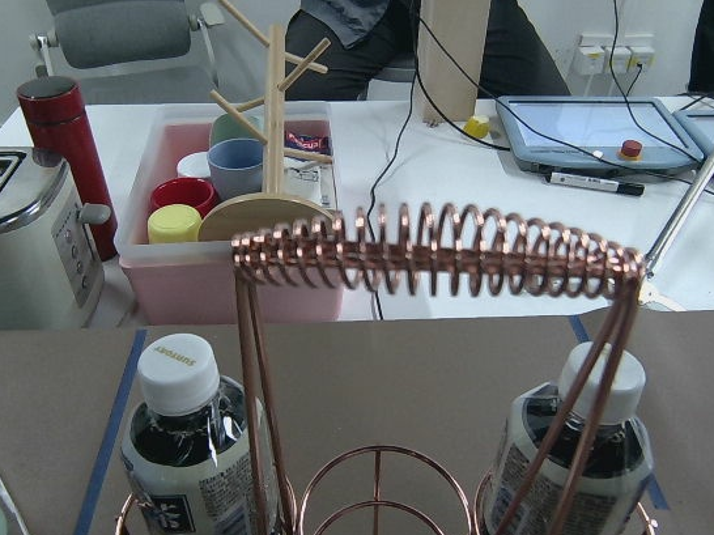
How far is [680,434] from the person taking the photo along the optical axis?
47.3cm

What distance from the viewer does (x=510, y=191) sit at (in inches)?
36.56

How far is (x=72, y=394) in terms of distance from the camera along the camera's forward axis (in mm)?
493

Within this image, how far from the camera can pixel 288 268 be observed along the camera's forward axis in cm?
13.5

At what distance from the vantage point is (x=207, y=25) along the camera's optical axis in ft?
6.286

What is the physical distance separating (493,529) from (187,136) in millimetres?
711

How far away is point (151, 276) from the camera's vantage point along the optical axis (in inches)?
24.59

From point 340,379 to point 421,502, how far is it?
12.5 centimetres

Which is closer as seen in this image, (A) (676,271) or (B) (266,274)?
(B) (266,274)

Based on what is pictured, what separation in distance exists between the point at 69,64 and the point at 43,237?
1.669 m

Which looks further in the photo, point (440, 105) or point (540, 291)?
point (440, 105)

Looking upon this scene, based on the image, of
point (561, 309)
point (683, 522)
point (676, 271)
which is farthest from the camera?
point (676, 271)

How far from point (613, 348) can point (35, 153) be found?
0.642m

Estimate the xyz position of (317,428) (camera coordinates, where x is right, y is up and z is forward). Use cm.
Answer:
(-3.1, -12.5, 47.2)

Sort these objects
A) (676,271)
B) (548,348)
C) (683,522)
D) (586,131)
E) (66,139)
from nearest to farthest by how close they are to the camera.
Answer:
(683,522) → (548,348) → (66,139) → (676,271) → (586,131)

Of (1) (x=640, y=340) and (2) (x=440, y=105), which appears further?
(2) (x=440, y=105)

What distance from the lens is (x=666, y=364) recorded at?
52.8 cm

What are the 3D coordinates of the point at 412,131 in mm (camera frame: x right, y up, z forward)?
(97, 239, 1070)

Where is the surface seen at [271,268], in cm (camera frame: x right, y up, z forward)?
(-1.9, 0.0, 13.4)

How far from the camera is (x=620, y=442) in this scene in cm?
25.1

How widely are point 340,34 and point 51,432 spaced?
39.95 inches

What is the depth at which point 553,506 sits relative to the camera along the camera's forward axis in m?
0.260

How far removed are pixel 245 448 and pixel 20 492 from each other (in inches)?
10.58
